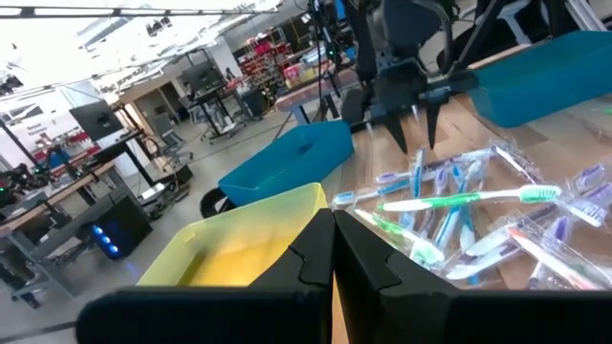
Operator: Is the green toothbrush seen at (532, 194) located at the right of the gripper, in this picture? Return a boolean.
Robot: True
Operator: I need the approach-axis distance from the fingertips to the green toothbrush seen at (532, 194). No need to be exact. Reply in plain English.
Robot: Along the gripper's pointing direction, the green toothbrush seen at (532, 194) lies ahead of the fingertips by 19 cm.
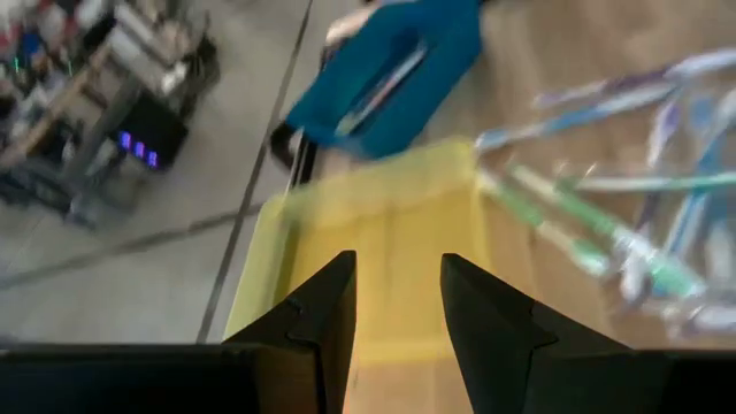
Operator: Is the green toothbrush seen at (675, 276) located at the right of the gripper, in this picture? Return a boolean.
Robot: True
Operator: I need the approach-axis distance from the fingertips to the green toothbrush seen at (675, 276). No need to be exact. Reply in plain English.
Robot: Along the gripper's pointing direction, the green toothbrush seen at (675, 276) lies ahead of the fingertips by 12 cm.
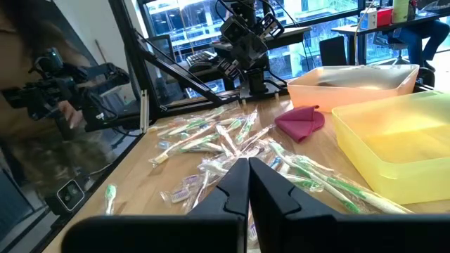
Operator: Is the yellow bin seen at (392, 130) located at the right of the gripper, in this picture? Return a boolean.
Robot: True
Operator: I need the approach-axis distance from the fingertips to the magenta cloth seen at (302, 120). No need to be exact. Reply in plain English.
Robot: Along the gripper's pointing direction, the magenta cloth lies ahead of the fingertips by 39 cm.
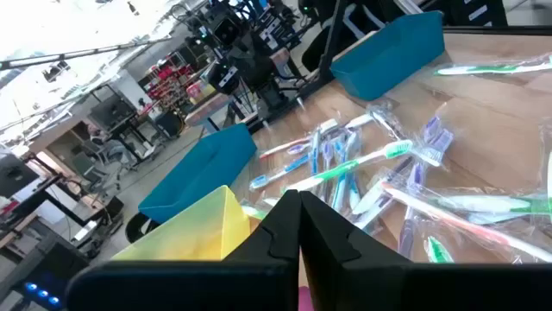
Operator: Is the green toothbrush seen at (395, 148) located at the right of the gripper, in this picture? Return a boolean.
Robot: True
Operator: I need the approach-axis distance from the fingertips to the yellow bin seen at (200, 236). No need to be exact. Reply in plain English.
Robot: Along the gripper's pointing direction, the yellow bin lies ahead of the fingertips by 31 cm.
